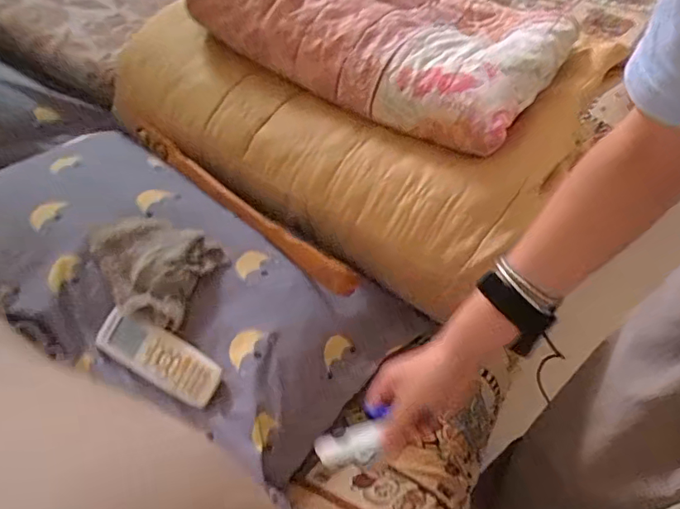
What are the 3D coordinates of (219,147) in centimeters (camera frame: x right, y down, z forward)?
(-17.7, -15.7, 73.6)

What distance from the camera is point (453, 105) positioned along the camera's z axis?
0.631 meters

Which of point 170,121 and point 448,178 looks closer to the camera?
point 448,178

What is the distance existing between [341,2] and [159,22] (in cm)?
28.8

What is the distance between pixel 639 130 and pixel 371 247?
34.2 cm

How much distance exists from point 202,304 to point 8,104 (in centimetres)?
53.5

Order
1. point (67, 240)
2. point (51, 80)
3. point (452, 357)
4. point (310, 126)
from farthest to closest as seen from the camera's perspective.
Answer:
point (51, 80), point (310, 126), point (67, 240), point (452, 357)

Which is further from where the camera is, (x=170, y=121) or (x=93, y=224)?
(x=170, y=121)

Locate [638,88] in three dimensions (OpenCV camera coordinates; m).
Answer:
(0.198, -0.110, 0.333)

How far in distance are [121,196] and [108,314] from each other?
0.230 metres

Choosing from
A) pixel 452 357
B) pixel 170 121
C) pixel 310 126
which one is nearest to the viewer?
pixel 452 357

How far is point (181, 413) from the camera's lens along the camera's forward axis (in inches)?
20.70

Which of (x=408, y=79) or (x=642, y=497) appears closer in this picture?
(x=642, y=497)

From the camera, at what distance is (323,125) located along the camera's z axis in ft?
2.270

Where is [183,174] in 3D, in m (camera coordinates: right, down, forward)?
(-0.228, -0.116, 0.730)

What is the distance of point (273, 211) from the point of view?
2.257 feet

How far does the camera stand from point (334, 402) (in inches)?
24.09

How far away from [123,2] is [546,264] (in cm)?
106.5

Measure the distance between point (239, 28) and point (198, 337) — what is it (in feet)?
1.475

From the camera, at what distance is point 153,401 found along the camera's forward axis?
0.532m

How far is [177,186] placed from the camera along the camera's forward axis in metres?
0.711

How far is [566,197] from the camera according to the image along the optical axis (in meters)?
0.396

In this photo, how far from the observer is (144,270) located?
1.913 feet
